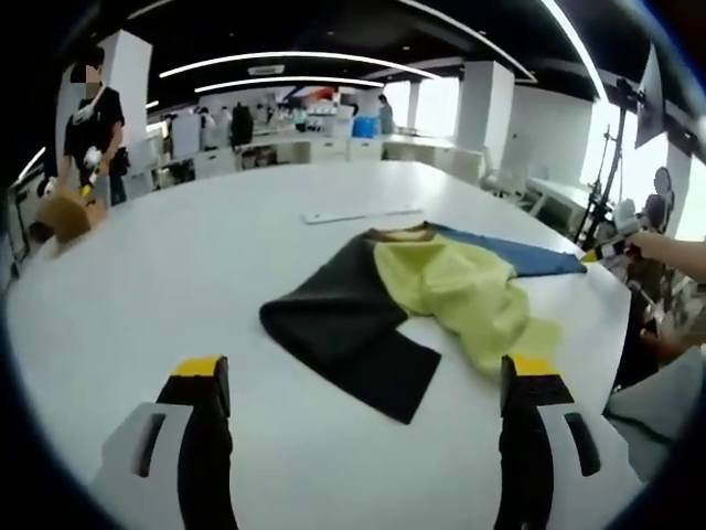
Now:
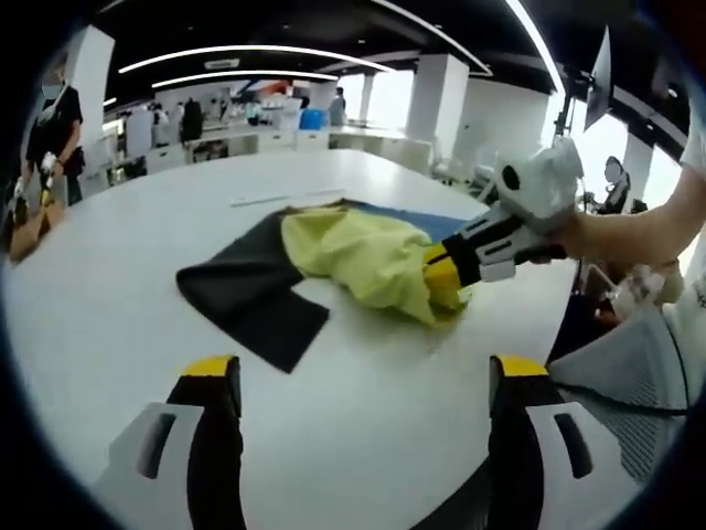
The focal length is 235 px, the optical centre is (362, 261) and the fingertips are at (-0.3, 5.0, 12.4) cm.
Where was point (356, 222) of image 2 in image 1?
[455, 255]
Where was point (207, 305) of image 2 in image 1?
[306, 349]
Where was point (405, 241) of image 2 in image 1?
[506, 279]
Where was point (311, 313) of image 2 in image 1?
[423, 359]
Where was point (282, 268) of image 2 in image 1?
[386, 307]
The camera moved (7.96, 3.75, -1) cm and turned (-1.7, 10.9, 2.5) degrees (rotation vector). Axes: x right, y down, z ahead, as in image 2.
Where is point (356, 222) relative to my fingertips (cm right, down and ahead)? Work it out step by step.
In image 1: (455, 255)
Lens distortion: too large to triangulate
Depth ≈ 33.9 cm
Right of the camera = (x - centre x) * depth / focal length = (356 - 362) * 33.9 / 235 = -0.9 cm
Down from the camera = (y - centre y) * depth / focal length = (222 - 261) * 33.9 / 235 = -5.6 cm
Offset = (right, down, depth) - fingertips = (-0.9, -5.6, 33.9) - (-0.3, 5.0, 12.4) = (-0.6, -10.6, 21.5) cm
If I closed now, would that point be between the fingertips? no
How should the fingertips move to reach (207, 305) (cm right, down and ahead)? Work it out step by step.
In image 1: (306, 349)
Lens distortion: too large to triangulate
Depth ≈ 21.9 cm
Right of the camera ≈ -17.4 cm
Down from the camera ≈ 5.0 cm
Offset = (right, down, depth) - fingertips = (-17.4, 5.0, 21.9) - (-0.3, 5.0, 12.4) = (-17.1, 0.0, 9.5) cm
If I closed now, would that point be between the fingertips? no
